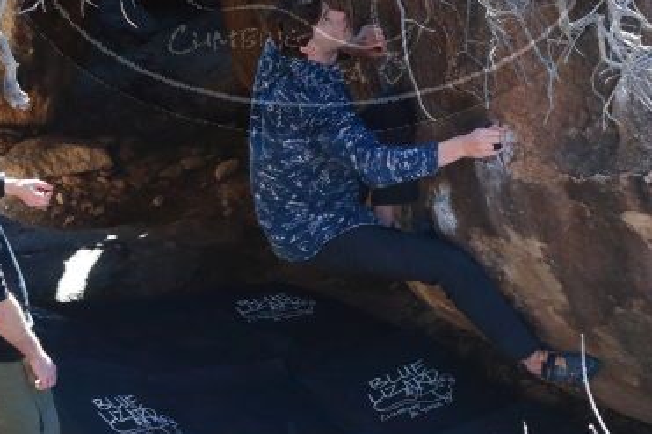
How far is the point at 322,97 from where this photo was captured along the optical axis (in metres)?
4.38

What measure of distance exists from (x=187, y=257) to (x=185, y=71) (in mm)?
2754

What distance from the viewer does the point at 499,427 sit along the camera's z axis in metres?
4.71

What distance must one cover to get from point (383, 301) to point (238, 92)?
246cm

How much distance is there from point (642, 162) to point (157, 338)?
1845mm

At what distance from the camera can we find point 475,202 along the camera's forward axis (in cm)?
459

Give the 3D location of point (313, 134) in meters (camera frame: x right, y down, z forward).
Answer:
(-0.04, -0.24, 4.44)

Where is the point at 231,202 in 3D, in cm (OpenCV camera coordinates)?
(-41, -6, 657)

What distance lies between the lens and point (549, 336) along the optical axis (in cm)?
461

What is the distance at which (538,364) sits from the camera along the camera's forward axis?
4.47 m

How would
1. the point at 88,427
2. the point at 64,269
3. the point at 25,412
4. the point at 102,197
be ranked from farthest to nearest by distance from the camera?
the point at 102,197 > the point at 64,269 > the point at 88,427 > the point at 25,412

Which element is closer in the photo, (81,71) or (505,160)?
(505,160)

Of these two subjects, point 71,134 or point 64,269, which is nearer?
point 64,269

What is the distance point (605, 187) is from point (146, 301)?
1.92 metres

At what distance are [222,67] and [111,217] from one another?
5.04ft

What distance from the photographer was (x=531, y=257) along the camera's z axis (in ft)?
14.8

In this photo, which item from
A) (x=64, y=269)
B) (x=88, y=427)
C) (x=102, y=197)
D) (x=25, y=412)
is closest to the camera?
(x=25, y=412)

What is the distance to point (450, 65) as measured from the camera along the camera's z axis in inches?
179

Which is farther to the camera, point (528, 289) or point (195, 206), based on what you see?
point (195, 206)

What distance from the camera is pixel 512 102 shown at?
4363 millimetres

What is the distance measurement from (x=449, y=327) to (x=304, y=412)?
2.48ft

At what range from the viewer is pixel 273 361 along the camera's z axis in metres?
5.02

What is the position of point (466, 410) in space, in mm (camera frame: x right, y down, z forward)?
(435, 597, 4801)
